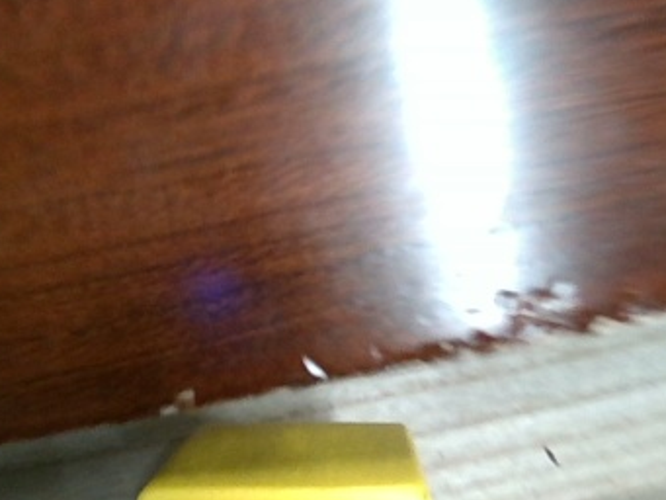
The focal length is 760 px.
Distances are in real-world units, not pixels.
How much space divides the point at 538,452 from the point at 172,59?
154 millimetres

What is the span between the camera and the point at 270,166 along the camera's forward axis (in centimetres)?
11.8

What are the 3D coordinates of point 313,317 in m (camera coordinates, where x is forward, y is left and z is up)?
(0.119, 0.003, -0.011)

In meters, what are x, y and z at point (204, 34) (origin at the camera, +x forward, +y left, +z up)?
(0.117, 0.020, 0.033)

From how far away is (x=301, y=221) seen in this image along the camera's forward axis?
0.390 feet

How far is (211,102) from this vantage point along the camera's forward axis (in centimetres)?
11.8

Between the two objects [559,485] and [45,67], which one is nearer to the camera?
[45,67]

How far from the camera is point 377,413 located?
0.680 feet

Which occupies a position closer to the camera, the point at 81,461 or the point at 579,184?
the point at 579,184

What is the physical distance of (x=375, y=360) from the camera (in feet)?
0.39

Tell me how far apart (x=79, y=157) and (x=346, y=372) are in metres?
0.05

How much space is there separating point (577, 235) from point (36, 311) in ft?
0.28

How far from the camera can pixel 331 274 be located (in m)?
0.12

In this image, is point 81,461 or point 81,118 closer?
point 81,118

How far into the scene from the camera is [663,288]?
124 mm

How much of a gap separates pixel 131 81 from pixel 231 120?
0.052ft

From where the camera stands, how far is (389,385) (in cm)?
20.7

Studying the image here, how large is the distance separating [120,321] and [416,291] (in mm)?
46

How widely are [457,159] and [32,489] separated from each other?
0.14 metres

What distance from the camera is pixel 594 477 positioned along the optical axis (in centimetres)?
21.5

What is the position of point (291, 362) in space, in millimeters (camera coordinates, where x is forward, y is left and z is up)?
(119, 6, -18)
